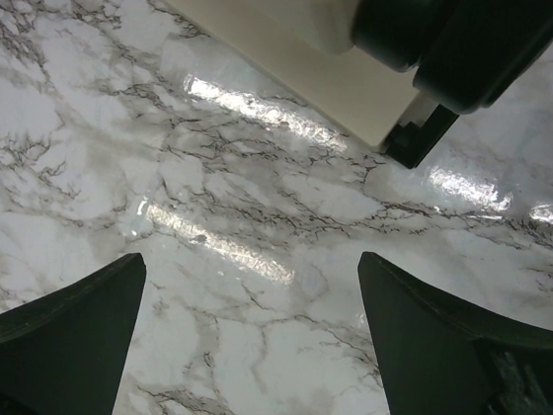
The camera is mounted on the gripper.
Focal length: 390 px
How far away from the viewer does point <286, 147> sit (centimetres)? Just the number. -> 29.7
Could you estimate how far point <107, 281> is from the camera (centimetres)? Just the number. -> 11.2
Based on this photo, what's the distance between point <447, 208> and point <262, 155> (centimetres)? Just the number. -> 13.9
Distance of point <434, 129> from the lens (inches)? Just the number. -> 9.1
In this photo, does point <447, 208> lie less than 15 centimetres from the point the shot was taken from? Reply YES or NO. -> NO
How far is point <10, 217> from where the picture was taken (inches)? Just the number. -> 15.0
